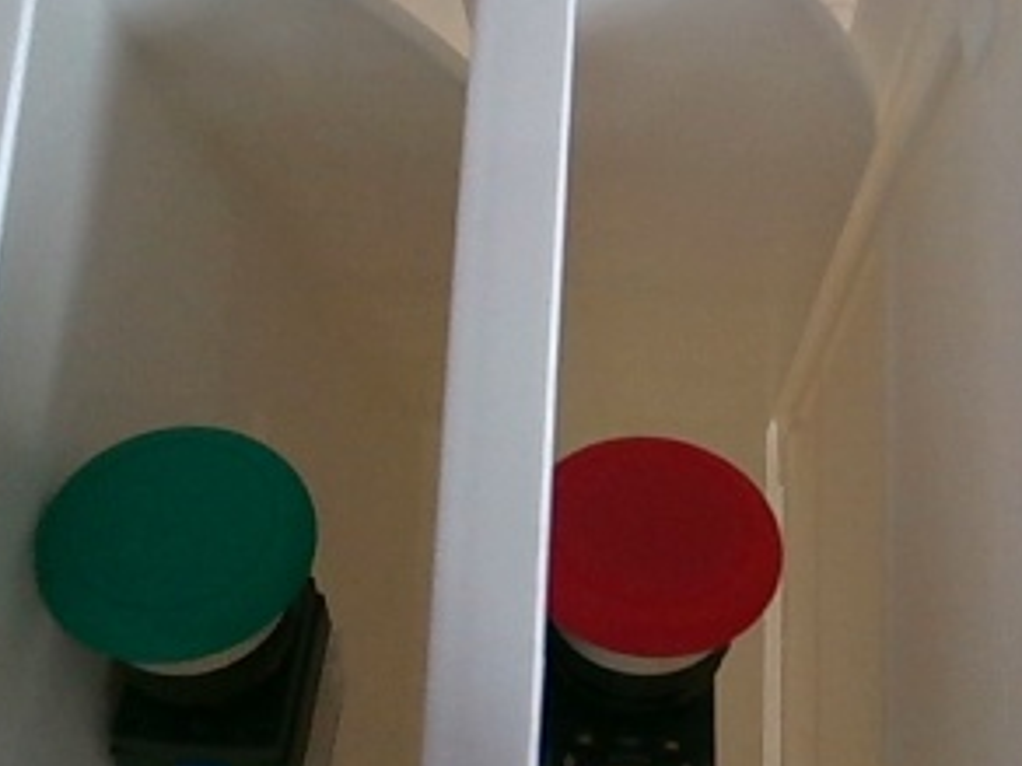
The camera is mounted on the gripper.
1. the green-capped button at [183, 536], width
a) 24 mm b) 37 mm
b
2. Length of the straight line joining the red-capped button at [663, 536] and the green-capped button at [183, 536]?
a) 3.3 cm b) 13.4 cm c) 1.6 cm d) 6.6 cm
d
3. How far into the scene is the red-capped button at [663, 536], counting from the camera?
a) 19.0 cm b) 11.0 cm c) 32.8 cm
a
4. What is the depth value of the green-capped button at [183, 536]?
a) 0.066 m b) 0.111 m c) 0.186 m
c
